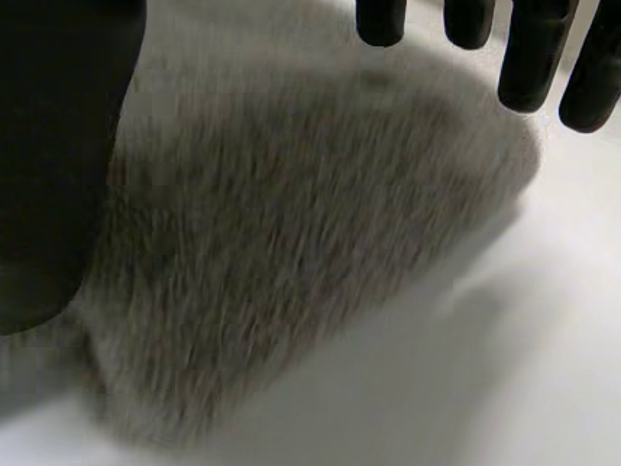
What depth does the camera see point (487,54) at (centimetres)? 58.4
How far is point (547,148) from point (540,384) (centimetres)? 24.2
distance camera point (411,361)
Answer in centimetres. 23.6
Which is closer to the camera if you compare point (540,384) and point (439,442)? point (439,442)
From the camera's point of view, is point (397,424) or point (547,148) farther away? point (547,148)
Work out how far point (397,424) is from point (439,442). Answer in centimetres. 1.7
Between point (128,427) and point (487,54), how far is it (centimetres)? 52.9
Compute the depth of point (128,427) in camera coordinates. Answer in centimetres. 18.4
